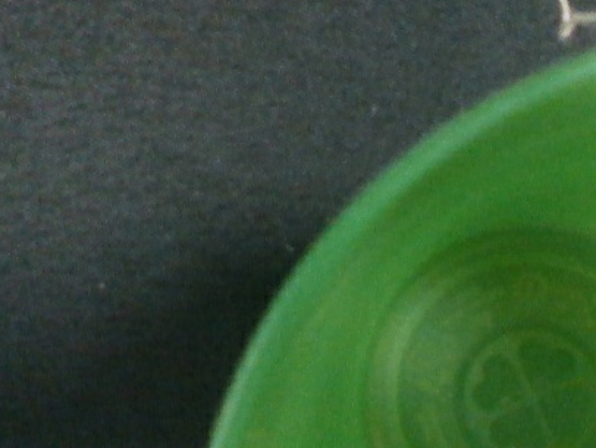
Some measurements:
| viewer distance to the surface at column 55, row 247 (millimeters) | 145 |
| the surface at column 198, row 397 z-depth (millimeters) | 143 |
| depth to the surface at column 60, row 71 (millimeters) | 145 |
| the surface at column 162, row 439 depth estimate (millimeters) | 144 |
